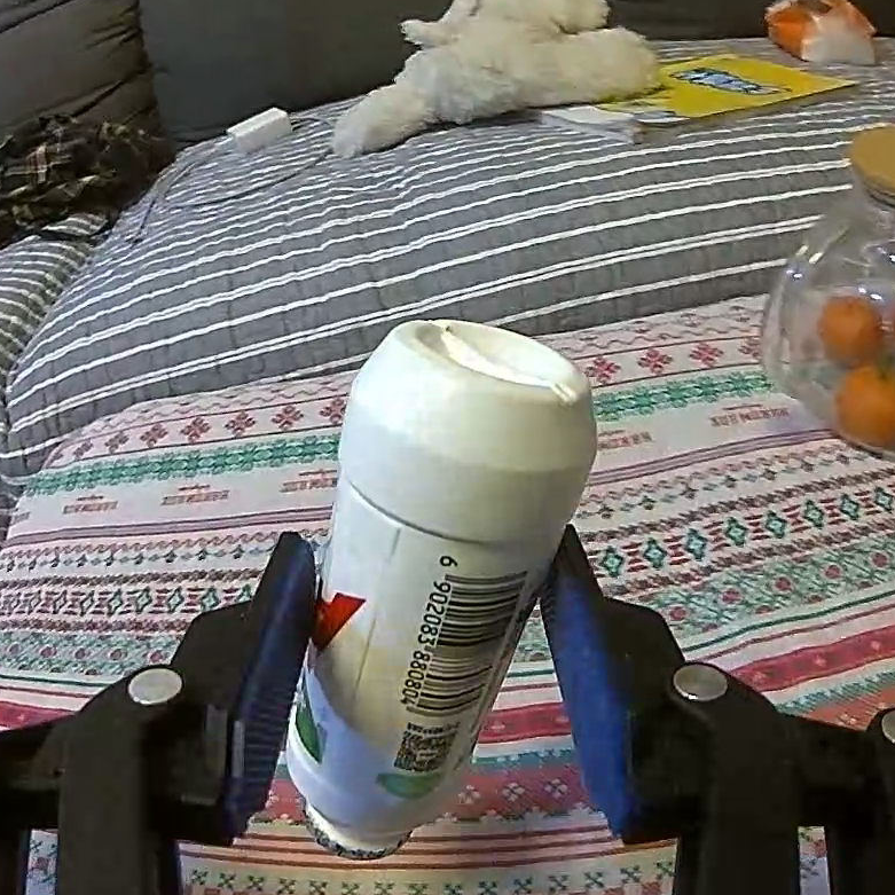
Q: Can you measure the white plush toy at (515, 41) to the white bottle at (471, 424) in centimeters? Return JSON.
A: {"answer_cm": 54.2}
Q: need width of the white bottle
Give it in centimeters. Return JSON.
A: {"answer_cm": 3.2}
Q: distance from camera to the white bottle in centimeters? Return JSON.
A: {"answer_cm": 8.9}
